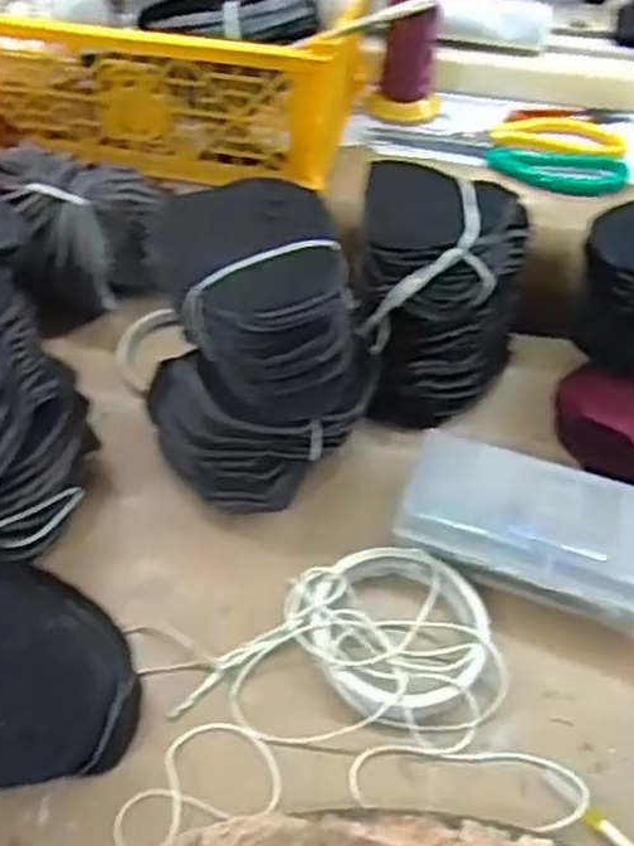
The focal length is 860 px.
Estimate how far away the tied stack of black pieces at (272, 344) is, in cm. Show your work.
Endpoints: (258, 177), (258, 512)
Physical span: about 19.4 cm
Span in the image = 512 - 177 = 335 px
Depth = focal length * physical span / span in the image = 860 * 19.4 / 335 = 49.8 cm
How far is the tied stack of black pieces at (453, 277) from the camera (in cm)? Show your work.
Endpoints: (439, 169), (406, 428)
Physical span: about 16.6 cm
Span in the image = sqrt((439 - 406)^2 + (428 - 169)^2) = 261 px
Depth = focal length * physical span / span in the image = 860 * 16.6 / 261 = 54.7 cm
